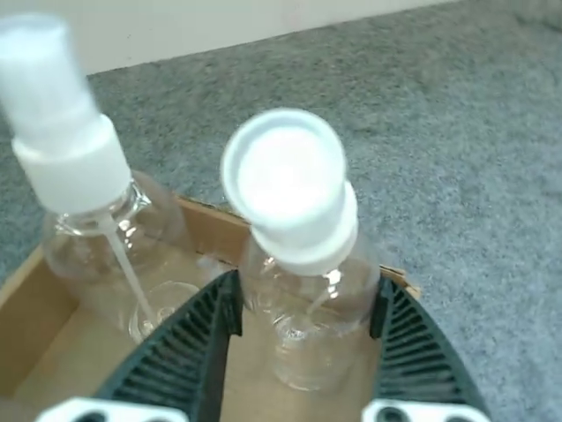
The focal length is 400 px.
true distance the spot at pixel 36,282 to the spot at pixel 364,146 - 7.6 inches.
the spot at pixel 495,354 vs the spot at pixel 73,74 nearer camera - The spot at pixel 73,74.
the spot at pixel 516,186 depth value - 9.2 inches.
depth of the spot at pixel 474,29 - 12.9 inches.
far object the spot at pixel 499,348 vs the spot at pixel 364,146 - The spot at pixel 364,146.
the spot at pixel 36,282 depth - 6.6 inches.
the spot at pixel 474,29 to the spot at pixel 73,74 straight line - 13.3 inches.
